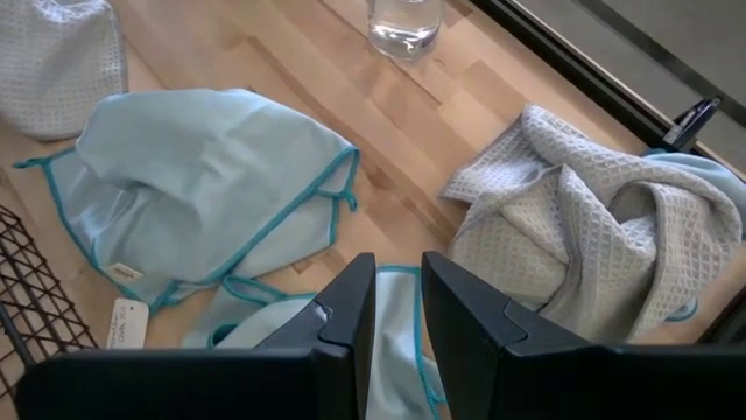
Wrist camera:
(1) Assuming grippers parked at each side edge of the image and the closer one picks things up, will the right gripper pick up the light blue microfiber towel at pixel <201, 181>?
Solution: no
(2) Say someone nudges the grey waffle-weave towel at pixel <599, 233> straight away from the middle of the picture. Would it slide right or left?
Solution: right
